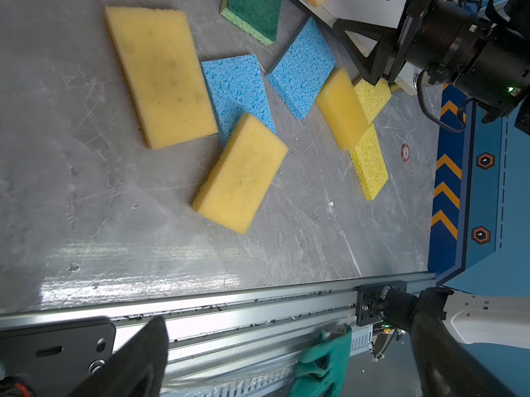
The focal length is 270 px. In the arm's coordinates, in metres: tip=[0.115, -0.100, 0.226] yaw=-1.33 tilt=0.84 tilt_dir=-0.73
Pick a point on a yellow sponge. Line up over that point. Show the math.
Yellow sponge: pixel (151, 33)
Going straight down, the gripper lands at: (132, 231)
Offset right in the image ≈ 0.013 m
Offset up in the image ≈ 0.171 m
Image right, in the arm's axes = (cos(yaw), sin(yaw)) = (cos(-1.33), sin(-1.33)) = (0.238, -0.971)
Image up, in the arm's axes = (-sin(yaw), cos(yaw)) = (0.971, 0.238)
Move = offset right * image right + offset up * image up = 0.013 * (0.238, -0.971) + 0.171 * (0.971, 0.238) = (0.169, 0.028) m
New position = tip + move = (0.115, -0.100) + (0.169, 0.028) = (0.284, -0.072) m
Distance to move = sqrt(0.169^2 + 0.028^2) = 0.171 m
Already lined up (within 0.02 m)? 0.171 >= 0.02, so no
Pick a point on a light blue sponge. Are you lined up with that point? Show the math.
Light blue sponge: pixel (299, 75)
Going straight down, the gripper lands at: (132, 231)
Offset right in the image ≈ 0.206 m
Offset up in the image ≈ 0.179 m
Image right, in the arm's axes = (cos(yaw), sin(yaw)) = (cos(-1.33), sin(-1.33)) = (0.238, -0.971)
Image up, in the arm's axes = (-sin(yaw), cos(yaw)) = (0.971, 0.238)
Move = offset right * image right + offset up * image up = 0.206 * (0.238, -0.971) + 0.179 * (0.971, 0.238) = (0.223, -0.157) m
New position = tip + move = (0.115, -0.100) + (0.223, -0.157) = (0.338, -0.257) m
Distance to move = sqrt(0.223^2 + (-0.157)^2) = 0.273 m
Lined up (within 0.02 m)? 0.273 >= 0.02, so no
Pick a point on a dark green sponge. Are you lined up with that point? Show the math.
Dark green sponge: pixel (251, 0)
Going straight down, the gripper lands at: (132, 231)
Offset right in the image ≈ 0.123 m
Offset up in the image ≈ 0.242 m
Image right, in the arm's axes = (cos(yaw), sin(yaw)) = (cos(-1.33), sin(-1.33)) = (0.238, -0.971)
Image up, in the arm's axes = (-sin(yaw), cos(yaw)) = (0.971, 0.238)
Move = offset right * image right + offset up * image up = 0.123 * (0.238, -0.971) + 0.242 * (0.971, 0.238) = (0.264, -0.062) m
New position = tip + move = (0.115, -0.100) + (0.264, -0.062) = (0.379, -0.162) m
Distance to move = sqrt(0.264^2 + (-0.062)^2) = 0.271 m
Lined up (within 0.02 m)? 0.271 >= 0.02, so no
